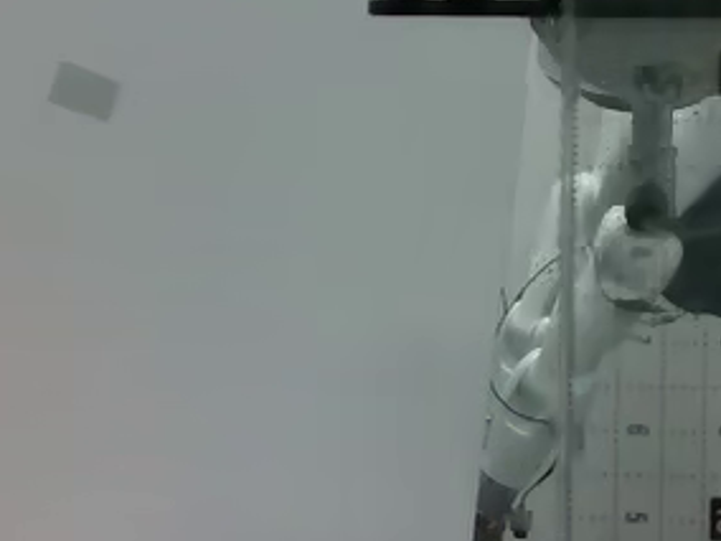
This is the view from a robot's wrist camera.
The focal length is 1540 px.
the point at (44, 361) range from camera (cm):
72.2
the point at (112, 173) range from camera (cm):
70.7
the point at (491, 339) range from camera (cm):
71.9
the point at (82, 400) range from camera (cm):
72.5
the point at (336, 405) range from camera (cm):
72.5
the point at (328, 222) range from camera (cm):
71.1
